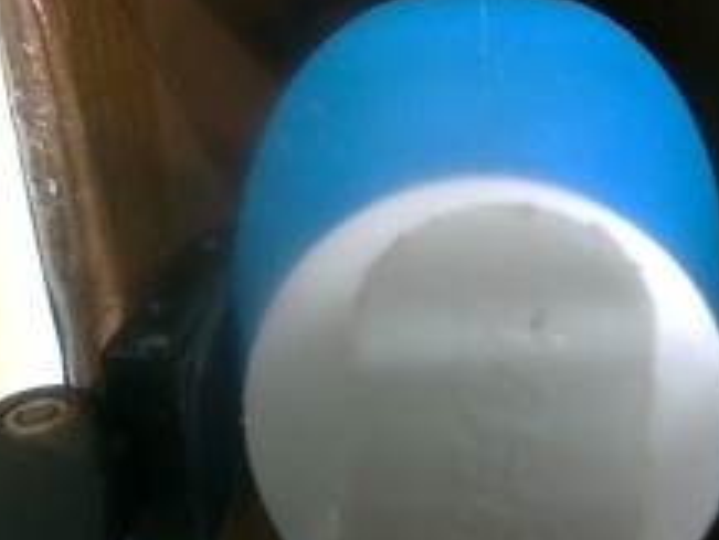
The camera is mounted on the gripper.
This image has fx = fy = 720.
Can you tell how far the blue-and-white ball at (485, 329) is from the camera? ~5.8cm
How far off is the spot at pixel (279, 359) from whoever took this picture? ~6.2cm
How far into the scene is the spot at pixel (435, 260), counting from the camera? ~5.8cm
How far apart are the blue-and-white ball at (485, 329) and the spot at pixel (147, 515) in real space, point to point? ~3.9cm
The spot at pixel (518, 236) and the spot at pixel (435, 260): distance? ~0.7cm
